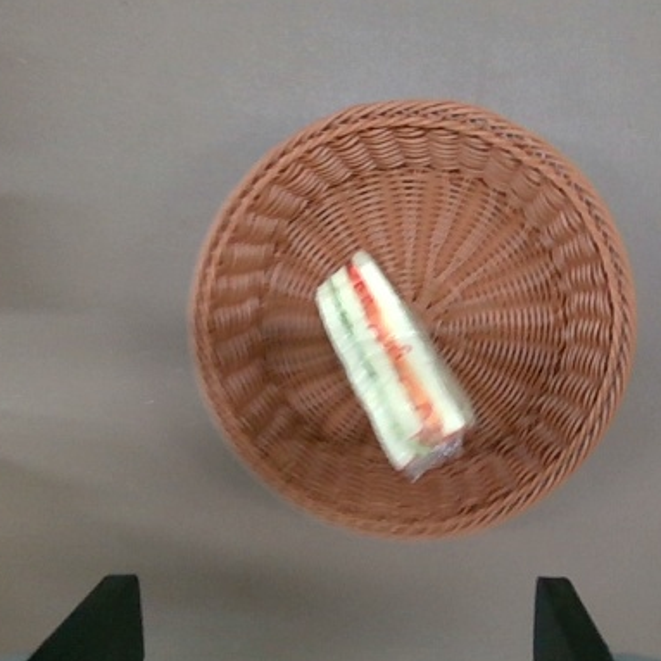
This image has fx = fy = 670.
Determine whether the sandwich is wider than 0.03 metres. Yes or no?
Yes
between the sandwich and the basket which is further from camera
basket
